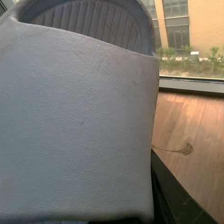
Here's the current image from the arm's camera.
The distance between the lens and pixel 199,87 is ninety-five centimetres.
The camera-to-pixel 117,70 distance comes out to seven centimetres.
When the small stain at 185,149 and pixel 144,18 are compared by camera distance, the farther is the small stain at 185,149.
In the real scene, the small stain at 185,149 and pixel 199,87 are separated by thirty-nine centimetres, point to point.
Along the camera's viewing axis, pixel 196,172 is sixty-five centimetres out.
